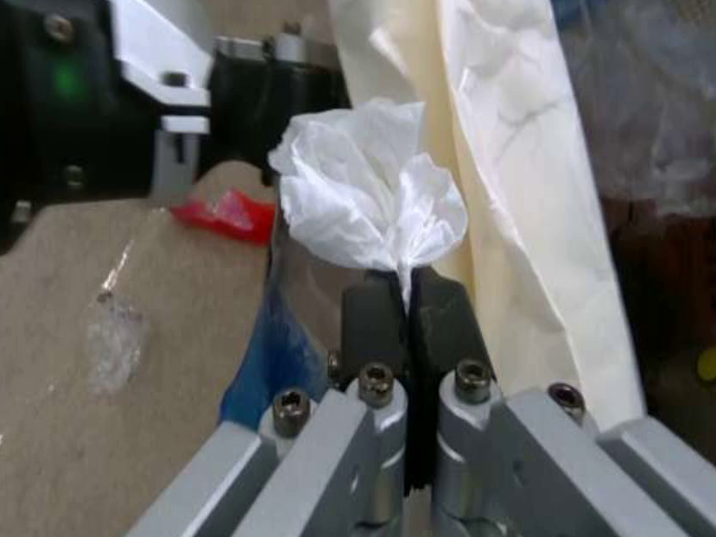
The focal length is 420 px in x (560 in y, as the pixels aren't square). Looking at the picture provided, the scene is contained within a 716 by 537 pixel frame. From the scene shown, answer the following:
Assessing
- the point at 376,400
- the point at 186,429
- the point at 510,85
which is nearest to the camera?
the point at 376,400

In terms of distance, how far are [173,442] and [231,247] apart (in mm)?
232

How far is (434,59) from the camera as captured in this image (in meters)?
0.17

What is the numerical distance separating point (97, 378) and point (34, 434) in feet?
0.34

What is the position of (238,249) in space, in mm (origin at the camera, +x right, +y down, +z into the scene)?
(-186, -22, 657)

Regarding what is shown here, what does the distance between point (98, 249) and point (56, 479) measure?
11.02 inches

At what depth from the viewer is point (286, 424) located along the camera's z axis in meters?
0.09

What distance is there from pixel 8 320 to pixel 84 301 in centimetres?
13.4

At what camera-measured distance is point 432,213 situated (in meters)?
0.14

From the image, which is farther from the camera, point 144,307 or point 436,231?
point 144,307

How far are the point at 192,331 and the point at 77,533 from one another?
230 mm

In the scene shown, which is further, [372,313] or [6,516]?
[6,516]

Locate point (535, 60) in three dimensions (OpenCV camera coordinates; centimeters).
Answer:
(7.1, -6.3, 16.9)

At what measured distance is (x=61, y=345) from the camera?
0.64 meters

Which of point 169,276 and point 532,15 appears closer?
point 532,15

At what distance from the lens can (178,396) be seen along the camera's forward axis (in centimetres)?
56.9

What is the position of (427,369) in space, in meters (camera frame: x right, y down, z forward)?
(0.017, 0.018, 0.101)

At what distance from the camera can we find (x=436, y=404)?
101 mm

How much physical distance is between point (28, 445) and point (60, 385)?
0.07 metres

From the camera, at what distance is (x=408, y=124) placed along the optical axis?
5.41 inches

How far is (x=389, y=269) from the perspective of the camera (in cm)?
12.9

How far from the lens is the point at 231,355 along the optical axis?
1.903 ft

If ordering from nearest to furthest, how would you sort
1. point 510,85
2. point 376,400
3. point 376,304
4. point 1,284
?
point 376,400, point 376,304, point 510,85, point 1,284
